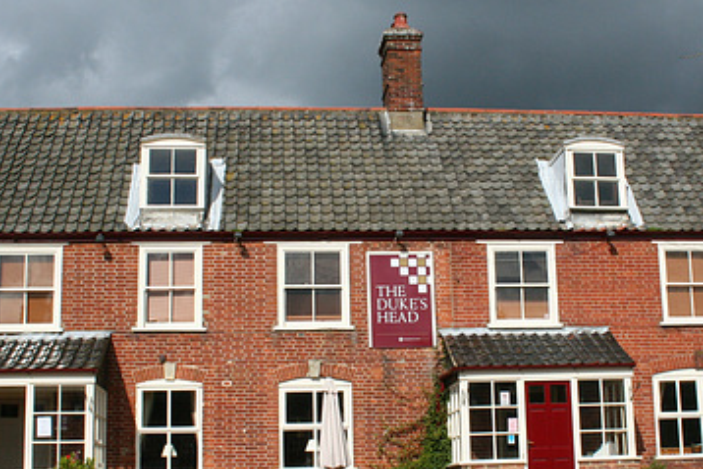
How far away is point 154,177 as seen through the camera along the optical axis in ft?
63.0

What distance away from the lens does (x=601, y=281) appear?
1904cm

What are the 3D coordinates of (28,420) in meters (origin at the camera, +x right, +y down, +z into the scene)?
(-5.55, 3.22, 16.68)

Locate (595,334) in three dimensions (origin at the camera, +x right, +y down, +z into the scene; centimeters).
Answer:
(477, 195, 1852)

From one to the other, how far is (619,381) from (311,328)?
5.98 m

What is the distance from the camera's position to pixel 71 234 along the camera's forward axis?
18.7m

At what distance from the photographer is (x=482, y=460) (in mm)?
16901

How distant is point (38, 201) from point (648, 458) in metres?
12.9

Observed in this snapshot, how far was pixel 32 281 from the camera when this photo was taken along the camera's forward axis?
61.3 ft

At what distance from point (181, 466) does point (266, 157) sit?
6679 millimetres

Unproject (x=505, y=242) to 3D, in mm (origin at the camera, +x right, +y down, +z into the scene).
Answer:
(3070, 157, 19079)

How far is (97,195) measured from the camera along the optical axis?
64.0 feet

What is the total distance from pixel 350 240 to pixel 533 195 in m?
4.01

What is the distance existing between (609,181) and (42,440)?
1202 centimetres

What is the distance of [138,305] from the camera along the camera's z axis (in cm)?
1847

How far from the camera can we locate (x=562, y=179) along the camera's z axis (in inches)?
784

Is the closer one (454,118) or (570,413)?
(570,413)

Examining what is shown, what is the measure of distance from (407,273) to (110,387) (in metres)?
5.99

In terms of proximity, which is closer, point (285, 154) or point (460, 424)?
point (460, 424)

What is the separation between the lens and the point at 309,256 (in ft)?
62.2
